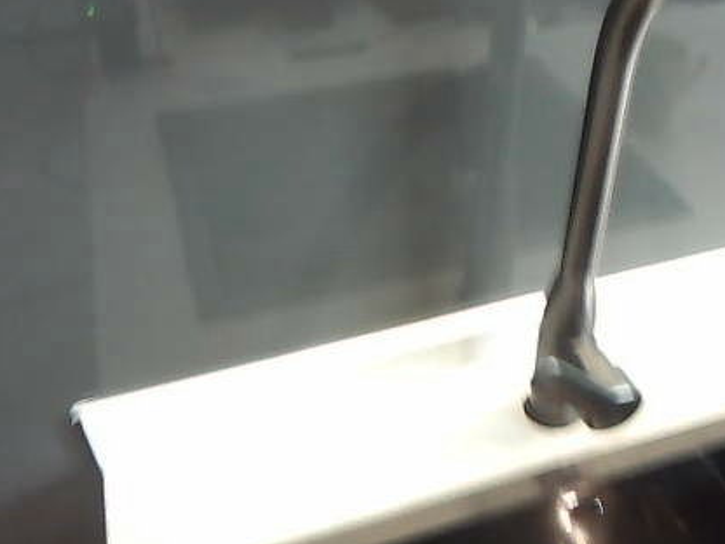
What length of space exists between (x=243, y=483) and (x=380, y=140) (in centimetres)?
26.2

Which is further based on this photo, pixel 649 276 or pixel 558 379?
pixel 649 276

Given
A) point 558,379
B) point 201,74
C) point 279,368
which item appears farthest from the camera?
point 279,368

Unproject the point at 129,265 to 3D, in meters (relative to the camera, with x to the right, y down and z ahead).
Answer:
(-0.146, -0.004, 0.513)

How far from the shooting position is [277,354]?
23.70 inches

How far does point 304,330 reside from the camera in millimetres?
595

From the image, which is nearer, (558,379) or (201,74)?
(201,74)

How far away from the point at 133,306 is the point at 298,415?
156mm

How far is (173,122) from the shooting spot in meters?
0.462

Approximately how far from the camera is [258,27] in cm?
44.1

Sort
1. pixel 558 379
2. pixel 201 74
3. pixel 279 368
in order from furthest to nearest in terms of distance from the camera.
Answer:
pixel 279 368, pixel 558 379, pixel 201 74

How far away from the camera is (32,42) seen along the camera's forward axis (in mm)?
415

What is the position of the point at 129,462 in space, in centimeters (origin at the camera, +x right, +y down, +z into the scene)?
(-16.8, 13.8, 59.1)

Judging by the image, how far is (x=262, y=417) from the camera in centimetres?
60.9

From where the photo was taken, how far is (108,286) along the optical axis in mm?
518

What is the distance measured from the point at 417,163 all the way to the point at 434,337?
15.1 centimetres

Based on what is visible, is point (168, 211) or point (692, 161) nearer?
point (168, 211)

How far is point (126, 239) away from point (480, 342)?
0.920 feet

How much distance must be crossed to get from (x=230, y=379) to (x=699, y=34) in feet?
1.351

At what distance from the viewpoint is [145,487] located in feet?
1.882

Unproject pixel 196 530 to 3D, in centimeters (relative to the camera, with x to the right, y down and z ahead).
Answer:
(-11.1, 17.4, 54.4)

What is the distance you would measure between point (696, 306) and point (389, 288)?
291 millimetres

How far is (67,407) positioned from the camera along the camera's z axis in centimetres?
57.0
